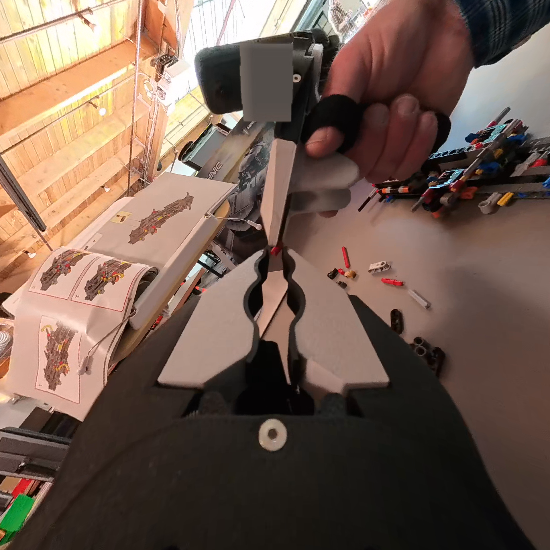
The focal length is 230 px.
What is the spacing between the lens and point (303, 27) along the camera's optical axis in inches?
188.41

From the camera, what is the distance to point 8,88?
2.623 metres

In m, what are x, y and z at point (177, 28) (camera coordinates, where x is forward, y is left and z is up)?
(3.595, 1.520, 3.840)

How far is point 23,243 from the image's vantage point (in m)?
4.389

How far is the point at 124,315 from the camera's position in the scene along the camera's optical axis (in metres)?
0.294

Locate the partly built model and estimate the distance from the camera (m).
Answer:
[476,166], 0.189 m

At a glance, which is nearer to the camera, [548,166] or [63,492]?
[63,492]

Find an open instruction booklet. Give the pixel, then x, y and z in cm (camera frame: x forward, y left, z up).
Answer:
(89, 297), at (31.1, 25.0, -3.1)

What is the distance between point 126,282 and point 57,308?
107mm

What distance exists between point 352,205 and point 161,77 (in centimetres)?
491.3

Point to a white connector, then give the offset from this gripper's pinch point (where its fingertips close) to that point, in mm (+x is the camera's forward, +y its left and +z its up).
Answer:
[378, 267], offset (93, -110, -7)

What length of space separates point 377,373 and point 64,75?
4.894 meters

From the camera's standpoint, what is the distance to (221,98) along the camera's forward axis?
0.203m

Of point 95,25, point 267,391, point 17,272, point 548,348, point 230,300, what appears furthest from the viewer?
point 17,272

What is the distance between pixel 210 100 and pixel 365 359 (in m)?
0.239

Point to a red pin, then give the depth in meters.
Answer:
(392,281), 0.221 meters

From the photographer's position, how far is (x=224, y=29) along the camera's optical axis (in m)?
4.524

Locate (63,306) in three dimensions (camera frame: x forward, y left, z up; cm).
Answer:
(31.6, 29.0, -4.4)

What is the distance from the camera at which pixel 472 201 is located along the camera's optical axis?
21.1 centimetres

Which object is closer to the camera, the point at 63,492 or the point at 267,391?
the point at 63,492

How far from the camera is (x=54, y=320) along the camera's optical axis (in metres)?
0.316

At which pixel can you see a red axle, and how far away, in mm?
(345, 256), 311 mm
